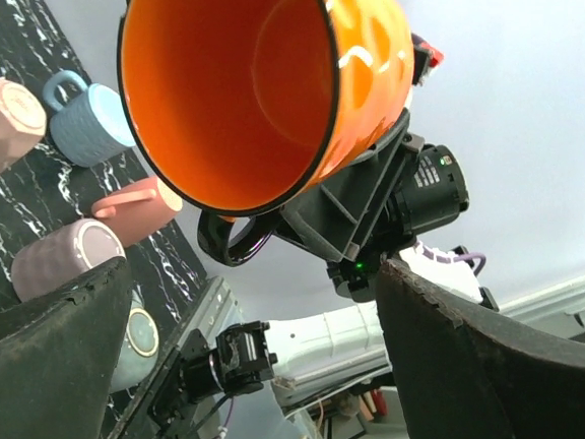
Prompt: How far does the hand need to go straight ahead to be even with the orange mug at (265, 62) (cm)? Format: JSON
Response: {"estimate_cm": 9.0}

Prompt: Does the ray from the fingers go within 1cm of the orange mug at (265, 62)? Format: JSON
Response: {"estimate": false}

